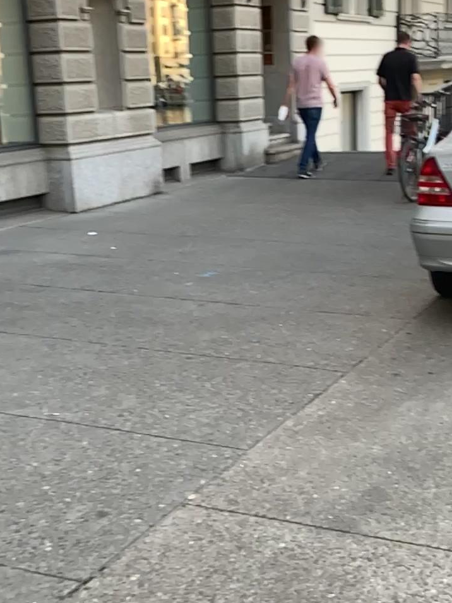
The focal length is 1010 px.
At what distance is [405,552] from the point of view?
307 cm

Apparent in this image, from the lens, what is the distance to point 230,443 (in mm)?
4040

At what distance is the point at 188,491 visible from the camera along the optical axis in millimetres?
3608

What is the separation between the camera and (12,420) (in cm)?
437

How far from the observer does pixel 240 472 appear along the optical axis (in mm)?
3754

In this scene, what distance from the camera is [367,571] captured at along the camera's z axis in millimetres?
2963

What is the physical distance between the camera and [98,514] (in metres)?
3.44
